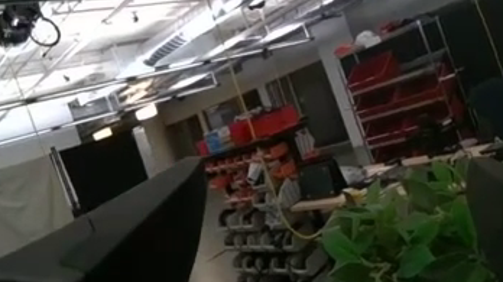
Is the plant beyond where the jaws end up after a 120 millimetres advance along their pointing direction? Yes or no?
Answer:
Yes.
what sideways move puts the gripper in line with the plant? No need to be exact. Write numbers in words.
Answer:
Right by seventy-one millimetres.
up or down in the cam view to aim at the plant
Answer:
Down.
